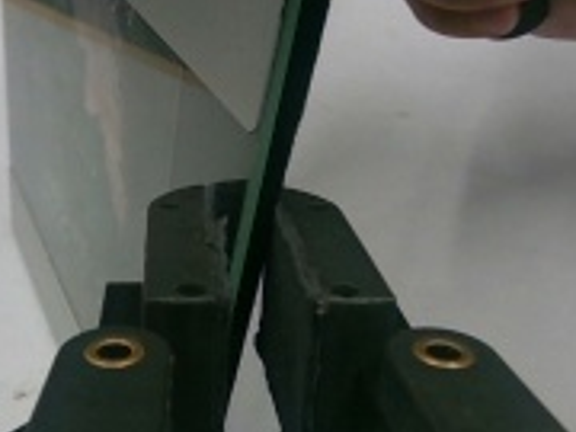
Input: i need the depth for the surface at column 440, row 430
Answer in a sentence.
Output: The surface at column 440, row 430 lies at roughly 6.5 centimetres from the camera.
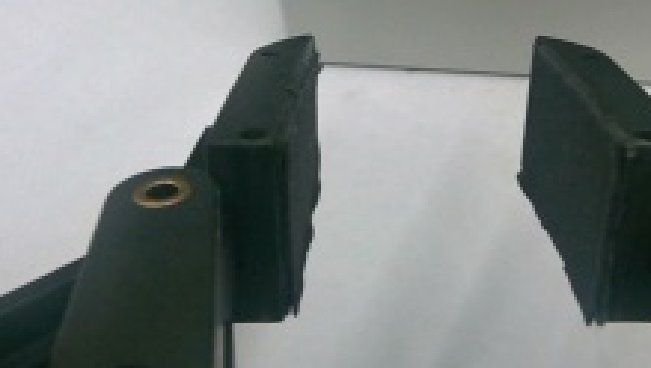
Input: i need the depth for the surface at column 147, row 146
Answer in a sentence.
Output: The surface at column 147, row 146 lies at roughly 18.7 centimetres from the camera.
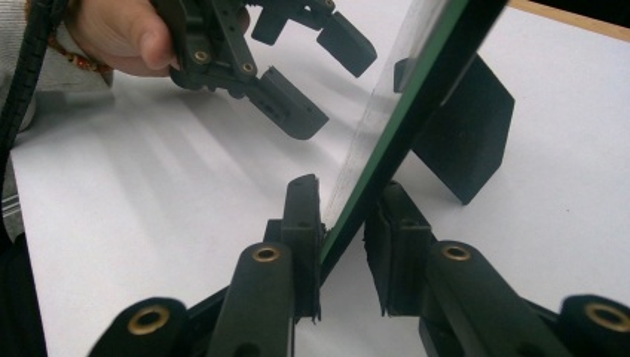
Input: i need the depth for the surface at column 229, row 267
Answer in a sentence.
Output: The surface at column 229, row 267 lies at roughly 16.9 centimetres from the camera.
